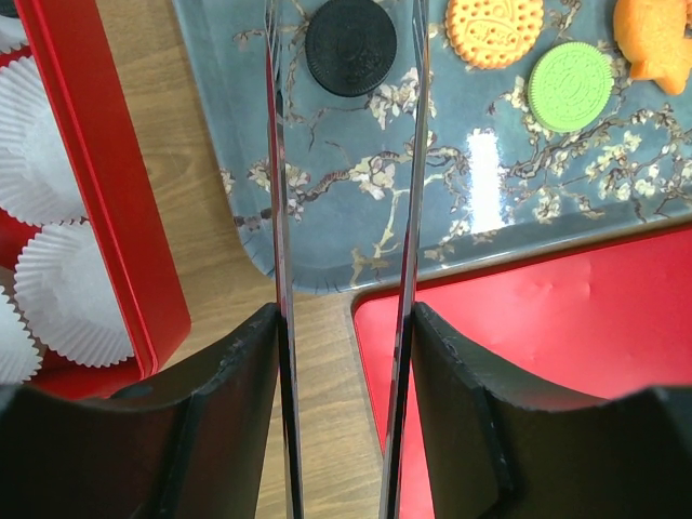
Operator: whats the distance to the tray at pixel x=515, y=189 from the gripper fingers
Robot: 14.7 centimetres
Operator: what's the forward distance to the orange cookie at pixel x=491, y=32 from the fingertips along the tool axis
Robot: 14.4 centimetres
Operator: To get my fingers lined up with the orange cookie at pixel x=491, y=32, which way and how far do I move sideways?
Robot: Right 7.4 centimetres
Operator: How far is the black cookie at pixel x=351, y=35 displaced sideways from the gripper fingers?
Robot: Right 0.4 centimetres
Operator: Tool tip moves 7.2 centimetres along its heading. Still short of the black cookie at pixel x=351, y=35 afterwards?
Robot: Yes
